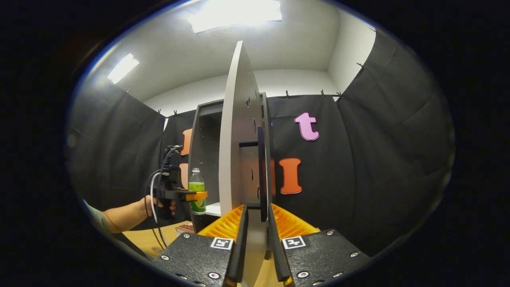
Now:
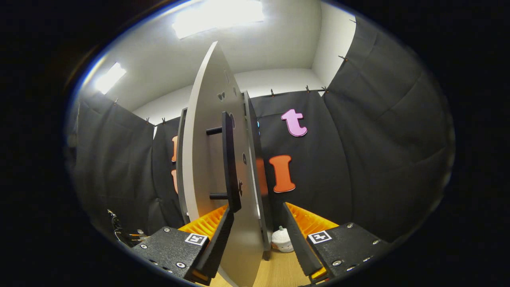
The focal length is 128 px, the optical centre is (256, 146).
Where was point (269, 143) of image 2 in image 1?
[281, 145]
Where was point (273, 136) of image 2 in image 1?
[285, 138]
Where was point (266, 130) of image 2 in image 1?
[279, 132]
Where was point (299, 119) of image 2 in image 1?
[311, 123]
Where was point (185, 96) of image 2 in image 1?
[199, 90]
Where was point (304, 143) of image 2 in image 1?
[315, 147]
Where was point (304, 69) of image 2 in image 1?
[320, 72]
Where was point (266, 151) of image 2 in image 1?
[277, 152]
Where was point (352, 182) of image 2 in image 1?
[356, 190]
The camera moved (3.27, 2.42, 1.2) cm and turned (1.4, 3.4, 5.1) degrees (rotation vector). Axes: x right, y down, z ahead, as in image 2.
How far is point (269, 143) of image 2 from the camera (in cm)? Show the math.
Same point in image 1: (281, 145)
Lens distortion: small
With the camera's turn undone = (281, 145) rotated by (-1.4, -3.4, -5.1) degrees = (273, 146)
Shift in x = 273 - 269 = 4 px, too small to triangulate
Depth by eye ≈ 100.8 cm
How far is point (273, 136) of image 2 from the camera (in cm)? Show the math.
Same point in image 1: (285, 138)
Lens distortion: small
With the camera's turn undone = (285, 138) rotated by (-1.4, -3.4, -5.1) degrees = (276, 139)
Shift in x = 276 - 273 = 3 px, too small to triangulate
Depth by eye ≈ 101.8 cm
